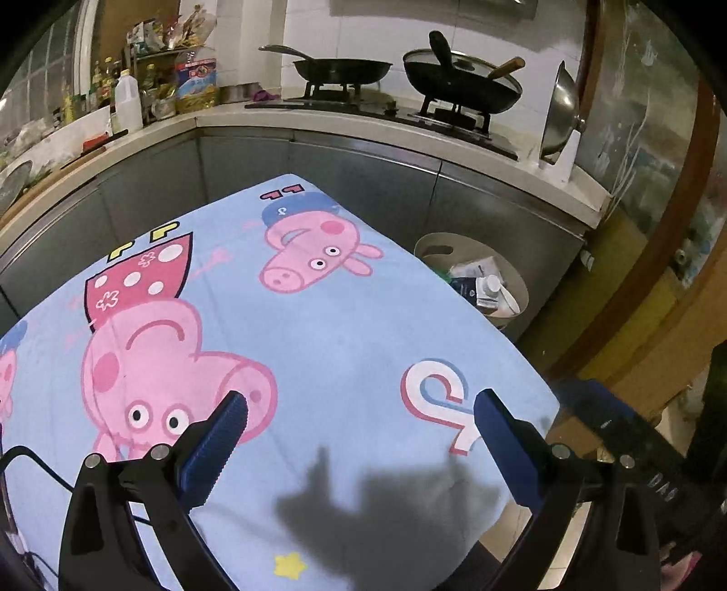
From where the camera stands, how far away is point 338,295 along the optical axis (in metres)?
0.321

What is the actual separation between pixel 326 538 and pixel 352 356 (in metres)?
0.174

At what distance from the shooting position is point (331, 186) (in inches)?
25.37

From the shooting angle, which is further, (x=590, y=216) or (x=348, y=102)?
(x=348, y=102)

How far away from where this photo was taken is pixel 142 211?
60.3 cm

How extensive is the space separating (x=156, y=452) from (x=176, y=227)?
0.432 metres

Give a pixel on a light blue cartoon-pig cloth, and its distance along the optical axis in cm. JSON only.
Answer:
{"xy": [318, 328], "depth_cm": 28.9}

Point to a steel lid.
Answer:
(561, 114)

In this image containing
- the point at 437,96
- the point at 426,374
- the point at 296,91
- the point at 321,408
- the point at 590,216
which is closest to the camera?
the point at 321,408

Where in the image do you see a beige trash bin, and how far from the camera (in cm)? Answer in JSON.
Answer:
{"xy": [436, 248], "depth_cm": 50.8}

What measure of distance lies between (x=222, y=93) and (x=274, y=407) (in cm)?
121.7

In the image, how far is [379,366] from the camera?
10.75 inches

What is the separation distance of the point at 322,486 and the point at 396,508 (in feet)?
0.212

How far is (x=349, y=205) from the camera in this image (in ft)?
2.172

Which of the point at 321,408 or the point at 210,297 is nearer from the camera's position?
the point at 321,408

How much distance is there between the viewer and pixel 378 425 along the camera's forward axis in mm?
235

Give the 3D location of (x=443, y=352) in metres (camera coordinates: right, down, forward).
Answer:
(0.092, 0.044, 0.293)

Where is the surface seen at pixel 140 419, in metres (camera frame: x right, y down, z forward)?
(-0.208, 0.102, 0.190)

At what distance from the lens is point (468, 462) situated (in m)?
0.220

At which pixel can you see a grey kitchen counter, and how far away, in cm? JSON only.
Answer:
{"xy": [364, 127], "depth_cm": 50.6}

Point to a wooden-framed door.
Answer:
(659, 205)

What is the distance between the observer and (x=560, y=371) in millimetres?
462
